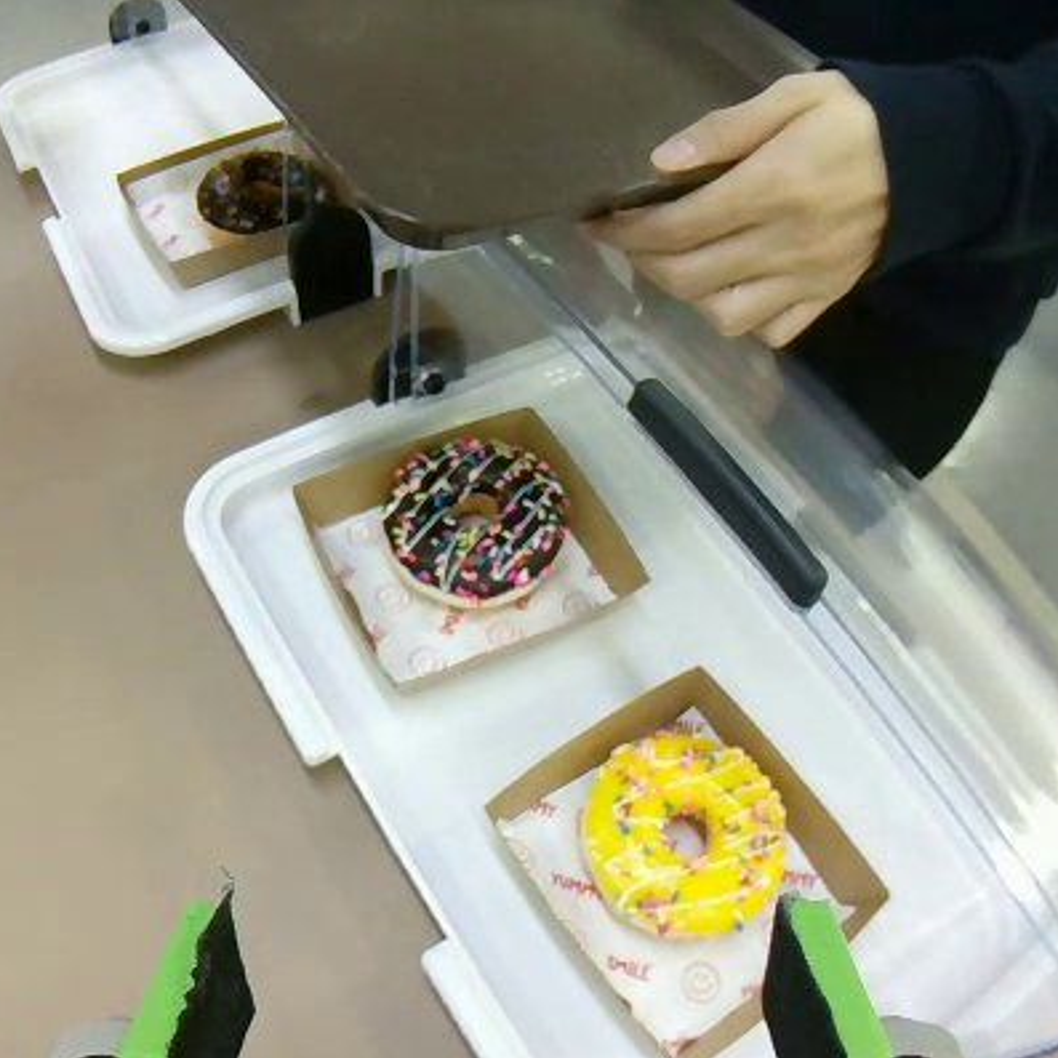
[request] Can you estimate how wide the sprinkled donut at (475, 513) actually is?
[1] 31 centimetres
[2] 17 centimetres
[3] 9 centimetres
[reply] [3]
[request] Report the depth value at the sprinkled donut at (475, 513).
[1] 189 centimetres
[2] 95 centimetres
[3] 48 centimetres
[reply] [3]
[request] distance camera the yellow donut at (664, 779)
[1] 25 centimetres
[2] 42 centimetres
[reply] [2]
